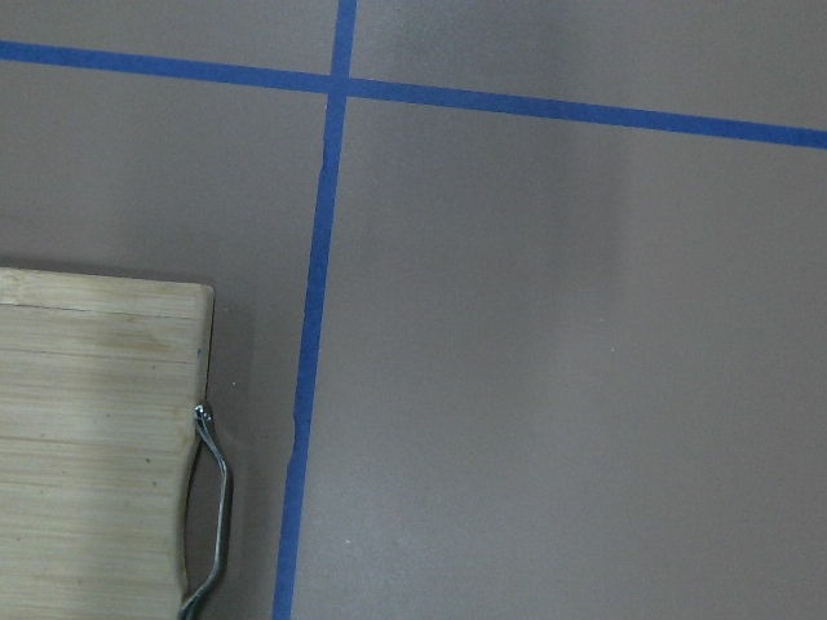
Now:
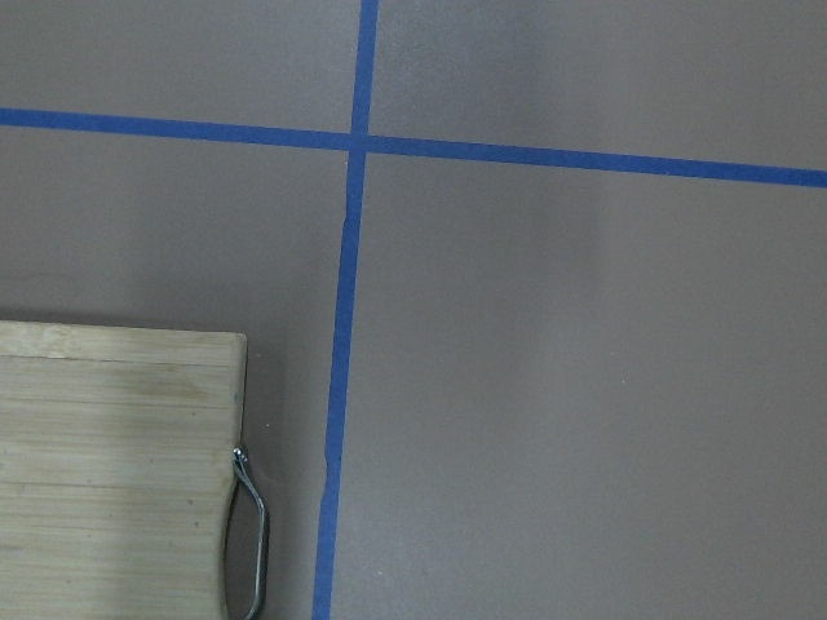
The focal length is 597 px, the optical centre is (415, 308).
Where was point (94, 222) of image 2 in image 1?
[55, 162]
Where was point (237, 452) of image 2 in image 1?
[199, 410]
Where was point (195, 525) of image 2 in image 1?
[153, 484]
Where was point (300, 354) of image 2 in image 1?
[270, 310]
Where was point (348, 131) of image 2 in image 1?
[327, 72]
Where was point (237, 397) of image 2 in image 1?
[200, 351]
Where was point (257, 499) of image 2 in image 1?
[219, 458]
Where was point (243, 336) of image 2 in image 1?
[208, 287]
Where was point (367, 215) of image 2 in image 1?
[346, 163]
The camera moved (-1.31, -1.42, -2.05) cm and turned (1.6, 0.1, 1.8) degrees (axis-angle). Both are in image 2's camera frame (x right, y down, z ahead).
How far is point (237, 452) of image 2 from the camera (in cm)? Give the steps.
Same point in image 1: (199, 410)
Lens distortion: small
Corrected for the turn = (199, 410) rotated by (-1.6, -0.1, -1.8) degrees = (200, 434)
Parallax in x = 200 - 237 = -37 px
Pixels from centre = 200 - 415 = -215 px
Depth = (focal length × move right - pixels from centre × move ahead) / parallax = (597 × (-1.31) - (-215) × (-2.05)) / (-37) = (-782.07 - 440.75) / (-37) = -1222.82 / (-37) = 33.0 cm
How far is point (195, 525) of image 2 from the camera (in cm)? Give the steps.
Same point in image 1: (153, 484)
Lens distortion: small
Corrected for the turn = (153, 484) rotated by (-1.6, -0.1, -1.8) degrees = (155, 511)
Parallax in x = 155 - 195 = -40 px
Pixels from centre = 155 - 415 = -260 px
Depth = (focal length × move right - pixels from centre × move ahead) / parallax = (597 × (-1.31) - (-260) × (-2.05)) / (-40) = (-782.07 - 533) / (-40) = -1315.07 / (-40) = 32.9 cm
